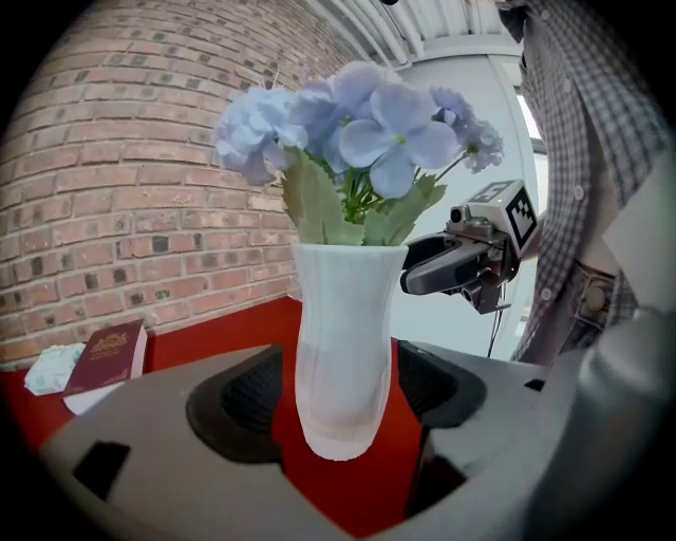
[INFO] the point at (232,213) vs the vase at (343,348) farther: The point at (232,213).
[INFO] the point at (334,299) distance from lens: 9.0 centimetres.
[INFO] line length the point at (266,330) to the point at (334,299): 38.2 centimetres.
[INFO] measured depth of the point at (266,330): 38.7 centimetres.
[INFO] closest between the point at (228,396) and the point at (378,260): The point at (228,396).
